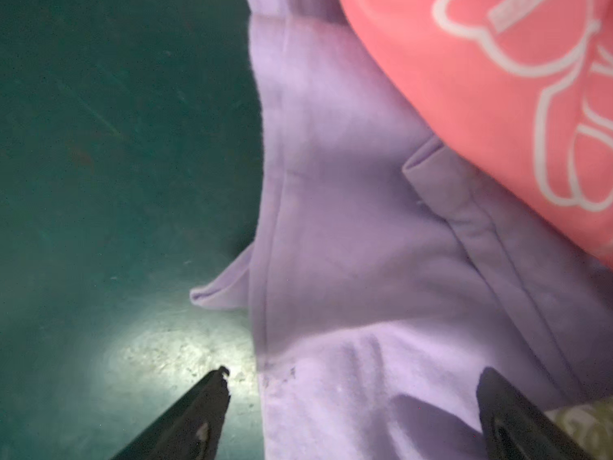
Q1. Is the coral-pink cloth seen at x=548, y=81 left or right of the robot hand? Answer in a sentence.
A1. In the photo, the coral-pink cloth seen at x=548, y=81 is found to the right of the gripper.

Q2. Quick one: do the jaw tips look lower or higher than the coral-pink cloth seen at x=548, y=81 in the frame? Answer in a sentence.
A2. The jaw tips are lower in the frame.

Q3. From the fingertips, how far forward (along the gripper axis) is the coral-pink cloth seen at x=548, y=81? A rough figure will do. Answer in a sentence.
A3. The remaining forward travel before the fingers are even with the coral-pink cloth seen at x=548, y=81 is 2 centimeters.

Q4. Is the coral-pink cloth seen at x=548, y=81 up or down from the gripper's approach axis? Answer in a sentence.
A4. In the gripper frame, the vertical direction toward the coral-pink cloth seen at x=548, y=81 is up.

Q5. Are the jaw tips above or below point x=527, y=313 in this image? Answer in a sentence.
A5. In the image, the jaw tips are below point x=527, y=313.

